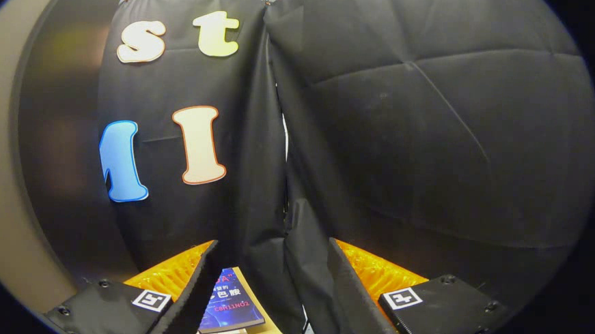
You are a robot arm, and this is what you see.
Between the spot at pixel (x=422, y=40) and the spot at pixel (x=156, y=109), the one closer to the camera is the spot at pixel (x=422, y=40).
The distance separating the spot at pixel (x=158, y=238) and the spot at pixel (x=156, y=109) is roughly 55.6 cm.
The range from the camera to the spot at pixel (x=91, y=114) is 31.2 cm.
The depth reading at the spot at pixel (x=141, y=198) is 60.1 cm.
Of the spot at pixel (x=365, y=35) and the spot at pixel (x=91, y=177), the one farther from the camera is the spot at pixel (x=365, y=35).
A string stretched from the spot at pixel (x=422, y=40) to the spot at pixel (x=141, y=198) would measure 92.0 cm.
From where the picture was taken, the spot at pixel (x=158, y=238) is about 67.6 cm away.
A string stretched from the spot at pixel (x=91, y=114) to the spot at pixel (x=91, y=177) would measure 16.4 cm.
